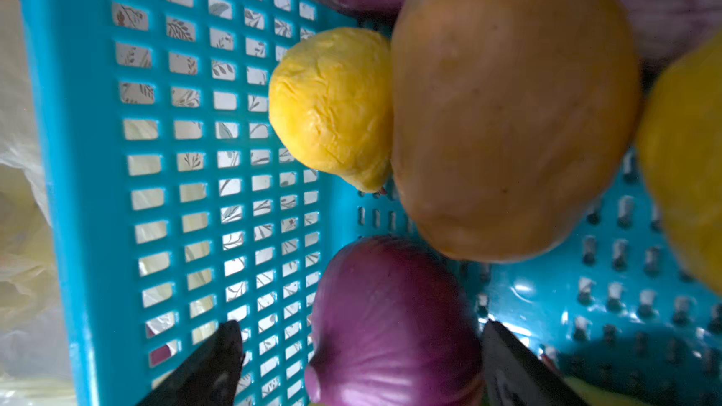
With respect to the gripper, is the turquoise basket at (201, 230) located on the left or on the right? left
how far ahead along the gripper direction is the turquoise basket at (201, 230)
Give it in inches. 1.0
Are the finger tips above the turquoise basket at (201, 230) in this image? no
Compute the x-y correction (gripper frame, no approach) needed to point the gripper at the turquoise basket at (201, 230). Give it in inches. left by 2.3, up by 0.9
